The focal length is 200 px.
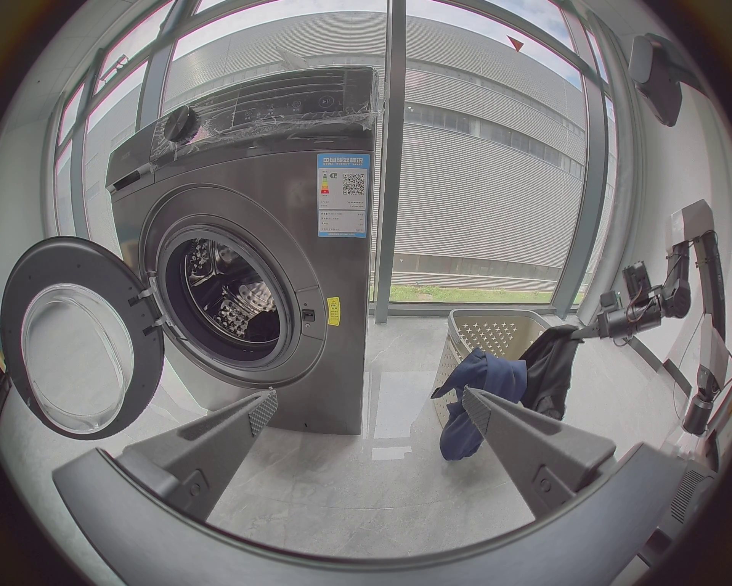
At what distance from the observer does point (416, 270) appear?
116.8 centimetres

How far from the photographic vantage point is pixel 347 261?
0.933 feet

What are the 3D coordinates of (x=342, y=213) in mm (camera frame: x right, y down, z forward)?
(-31, -105, 253)

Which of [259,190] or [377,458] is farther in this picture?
[377,458]

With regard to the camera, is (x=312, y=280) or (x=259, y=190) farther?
(x=312, y=280)

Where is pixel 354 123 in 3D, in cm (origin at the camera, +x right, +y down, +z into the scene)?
(-1.4, -20.5, 19.4)

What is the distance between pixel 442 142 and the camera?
2.725ft

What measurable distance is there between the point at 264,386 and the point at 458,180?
4.029 feet

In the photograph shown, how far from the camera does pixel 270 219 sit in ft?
0.848

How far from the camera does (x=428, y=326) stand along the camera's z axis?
43.71 inches

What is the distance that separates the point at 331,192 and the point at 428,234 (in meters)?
0.937

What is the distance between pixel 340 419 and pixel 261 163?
0.596 metres

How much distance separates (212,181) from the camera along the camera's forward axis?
22.5cm

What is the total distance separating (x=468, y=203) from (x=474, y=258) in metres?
0.348

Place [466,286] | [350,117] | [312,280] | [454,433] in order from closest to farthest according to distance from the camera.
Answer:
[350,117], [312,280], [454,433], [466,286]

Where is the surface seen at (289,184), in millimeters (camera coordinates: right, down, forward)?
(-100, -142, 233)

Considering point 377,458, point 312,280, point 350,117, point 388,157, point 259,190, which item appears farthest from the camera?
point 388,157

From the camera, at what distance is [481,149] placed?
2.749 ft

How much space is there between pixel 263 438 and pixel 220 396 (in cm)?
19.6

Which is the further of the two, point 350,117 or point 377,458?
point 377,458

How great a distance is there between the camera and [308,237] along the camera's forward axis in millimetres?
267

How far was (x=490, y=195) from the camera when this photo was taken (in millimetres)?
956

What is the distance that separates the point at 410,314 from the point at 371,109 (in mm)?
1108
